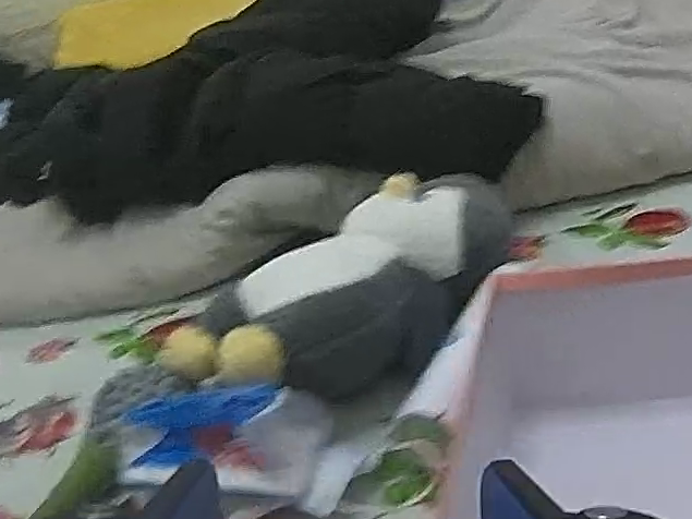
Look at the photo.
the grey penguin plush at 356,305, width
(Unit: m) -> 0.124 metres
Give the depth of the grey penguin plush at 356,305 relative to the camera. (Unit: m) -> 0.604 metres
